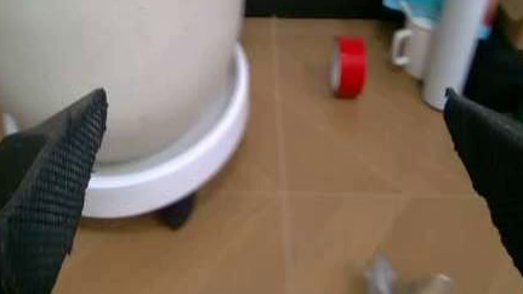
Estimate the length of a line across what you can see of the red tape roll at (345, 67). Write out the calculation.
Real span ≈ 6.2 cm
Opposite edges: (333, 67), (367, 67)
Span in the image = 367 - 333 = 34 px
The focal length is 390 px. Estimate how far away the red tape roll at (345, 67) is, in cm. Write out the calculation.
Distance from the camera = focal length × real span / span in the image = 390 × 6.2 / 34 = 71.1 cm
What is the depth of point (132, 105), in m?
0.464
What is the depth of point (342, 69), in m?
0.733
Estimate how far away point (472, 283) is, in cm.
53.9
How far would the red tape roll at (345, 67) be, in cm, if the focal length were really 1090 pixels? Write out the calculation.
Distance from the camera = focal length × real span / span in the image = 1090 × 6.2 / 34 = 198.8 cm
